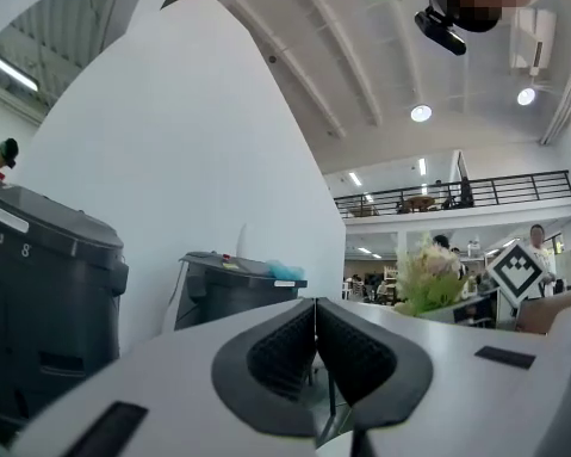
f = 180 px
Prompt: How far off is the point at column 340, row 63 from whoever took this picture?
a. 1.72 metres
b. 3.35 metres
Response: b.

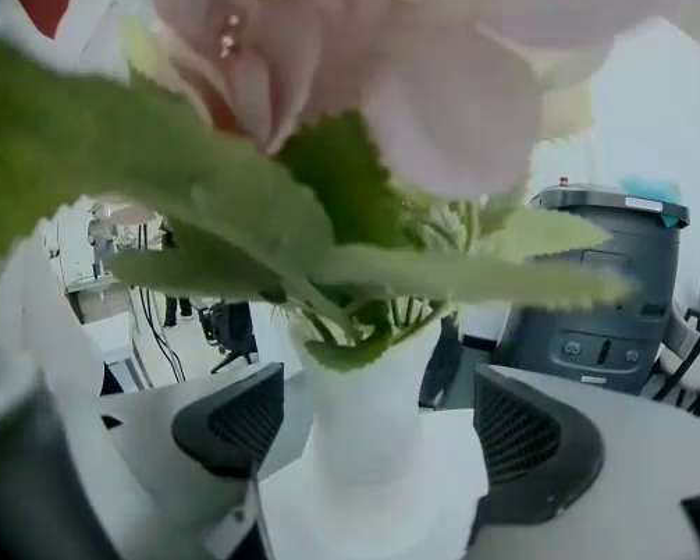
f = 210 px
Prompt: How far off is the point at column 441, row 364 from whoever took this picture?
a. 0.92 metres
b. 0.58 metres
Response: a.

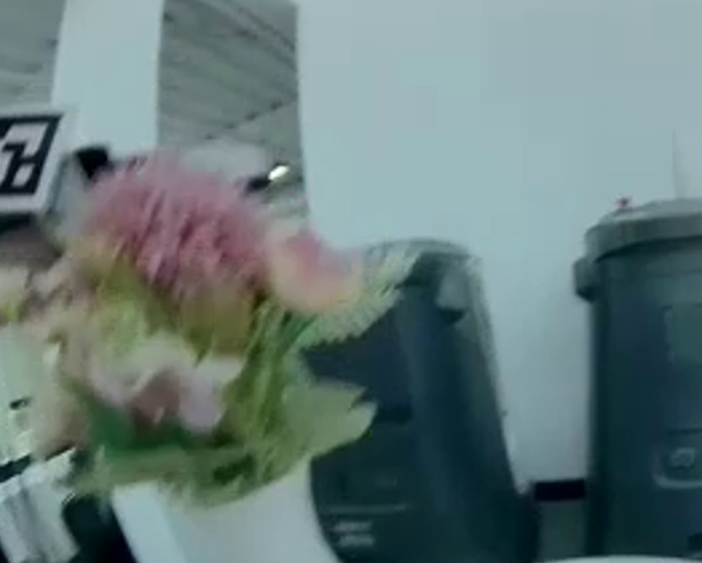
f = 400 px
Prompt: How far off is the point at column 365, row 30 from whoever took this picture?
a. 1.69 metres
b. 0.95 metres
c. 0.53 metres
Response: a.

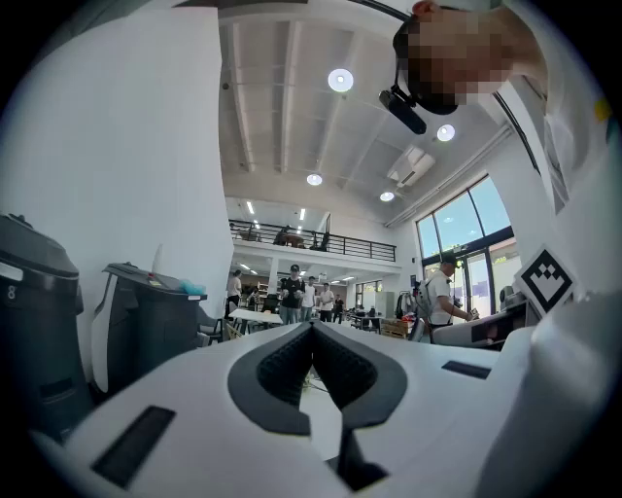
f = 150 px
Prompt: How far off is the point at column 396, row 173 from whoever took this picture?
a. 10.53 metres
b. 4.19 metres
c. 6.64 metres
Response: b.

